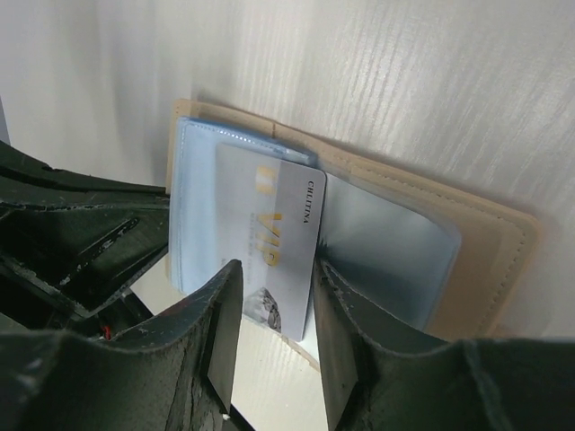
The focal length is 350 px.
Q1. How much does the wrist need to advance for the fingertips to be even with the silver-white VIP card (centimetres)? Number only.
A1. 0.8

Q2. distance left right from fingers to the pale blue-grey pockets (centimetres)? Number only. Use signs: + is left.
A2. -4.0

